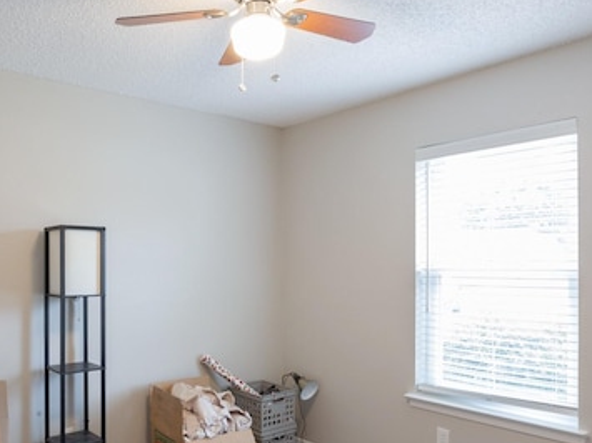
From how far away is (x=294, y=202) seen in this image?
4120 mm

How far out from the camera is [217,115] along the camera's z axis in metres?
3.77

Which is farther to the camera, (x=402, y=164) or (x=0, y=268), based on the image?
(x=402, y=164)

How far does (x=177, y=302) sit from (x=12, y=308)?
3.61ft

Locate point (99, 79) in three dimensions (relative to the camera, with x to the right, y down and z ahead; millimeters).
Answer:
(-1159, -832, 2947)

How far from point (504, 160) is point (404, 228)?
2.28 feet

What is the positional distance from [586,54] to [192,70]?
1.96 meters

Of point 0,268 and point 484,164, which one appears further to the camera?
point 484,164

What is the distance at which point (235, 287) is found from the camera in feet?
12.5

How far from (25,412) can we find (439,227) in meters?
2.66

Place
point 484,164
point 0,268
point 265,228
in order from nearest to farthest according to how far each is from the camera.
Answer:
1. point 0,268
2. point 484,164
3. point 265,228

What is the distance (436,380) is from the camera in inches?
126

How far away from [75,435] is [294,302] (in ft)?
6.33

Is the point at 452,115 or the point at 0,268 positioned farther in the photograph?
the point at 452,115

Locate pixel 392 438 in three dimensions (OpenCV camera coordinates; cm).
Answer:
(62, 142, 332)

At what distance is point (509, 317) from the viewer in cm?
291

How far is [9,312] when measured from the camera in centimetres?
262

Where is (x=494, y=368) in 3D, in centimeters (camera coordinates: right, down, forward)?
(108, 83, 294)

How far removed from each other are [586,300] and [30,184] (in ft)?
9.71

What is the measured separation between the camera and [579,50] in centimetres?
277

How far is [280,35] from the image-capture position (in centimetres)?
181

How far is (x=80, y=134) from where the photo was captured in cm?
301

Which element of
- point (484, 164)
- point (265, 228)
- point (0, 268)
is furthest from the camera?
point (265, 228)
